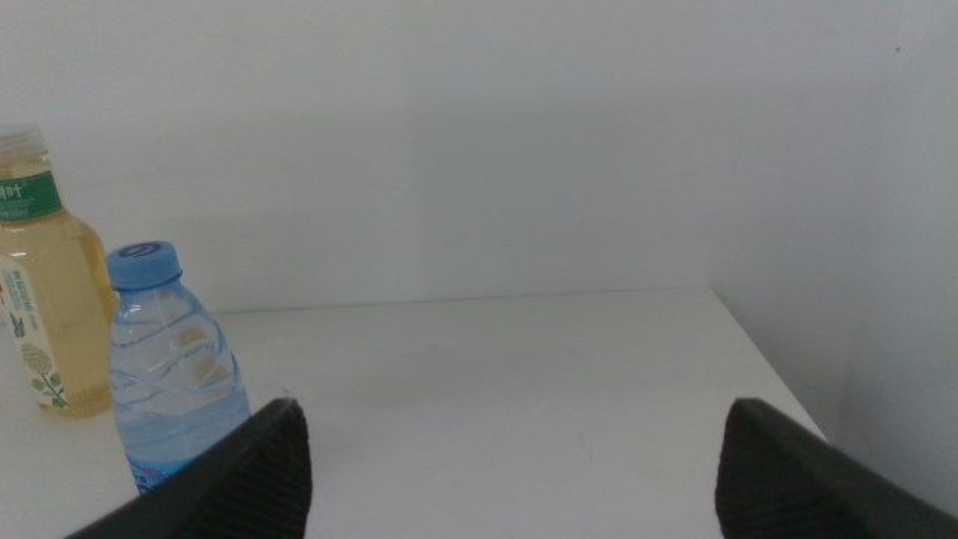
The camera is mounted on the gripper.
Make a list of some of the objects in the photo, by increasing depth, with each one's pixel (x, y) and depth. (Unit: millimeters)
- blue plastic water bottle: [177, 388]; 339 mm
- yellow drink bottle: [57, 300]; 464 mm

